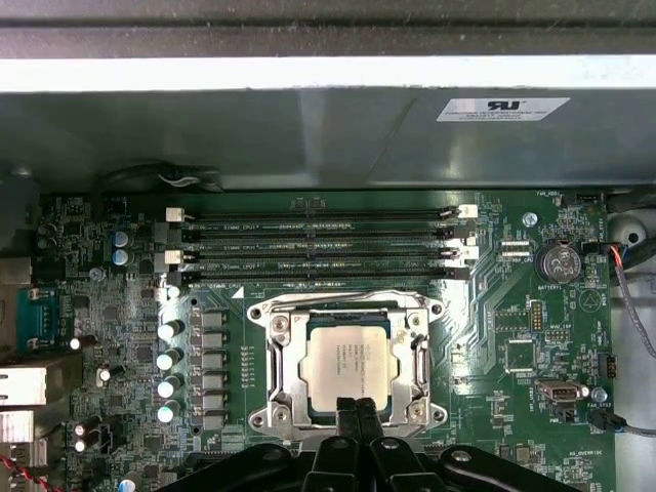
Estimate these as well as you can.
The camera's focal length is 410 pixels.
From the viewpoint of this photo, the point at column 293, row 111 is 11.2 cm away.
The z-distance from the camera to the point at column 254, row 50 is 6.4 cm.
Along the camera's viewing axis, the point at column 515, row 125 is 12.1 cm out.
